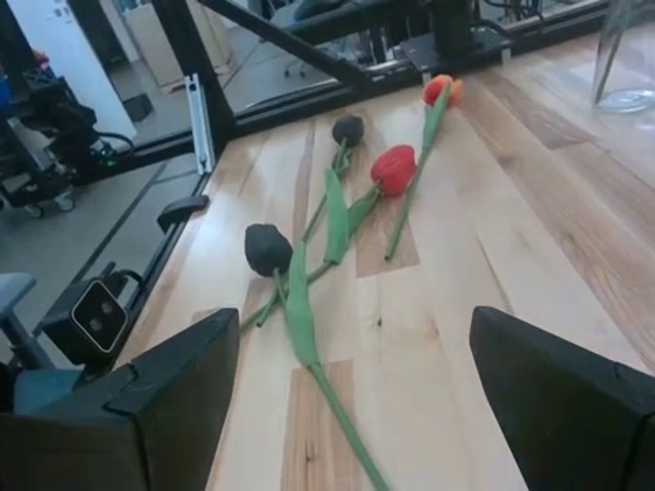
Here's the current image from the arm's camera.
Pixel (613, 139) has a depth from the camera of 37 centimeters.
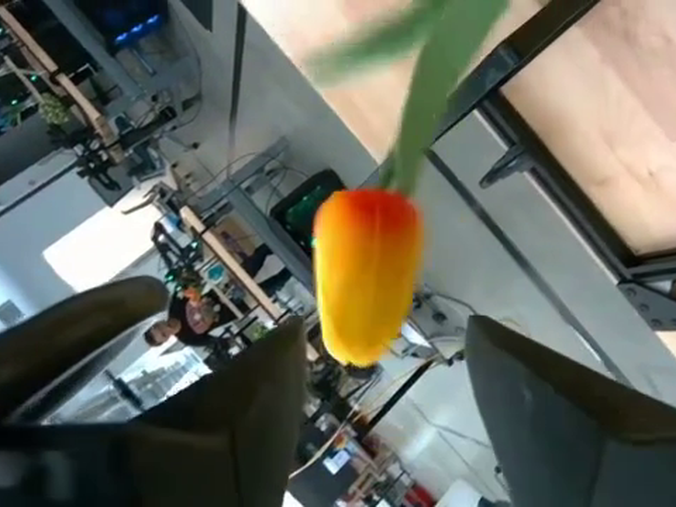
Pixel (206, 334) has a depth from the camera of 324 centimeters.
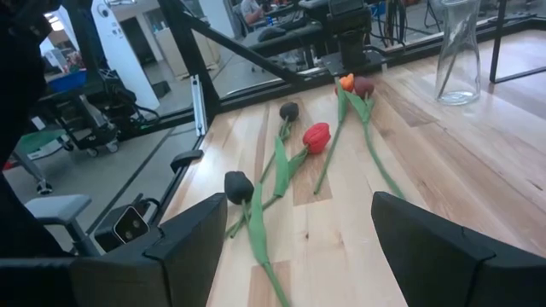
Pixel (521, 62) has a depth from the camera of 47 centimeters.
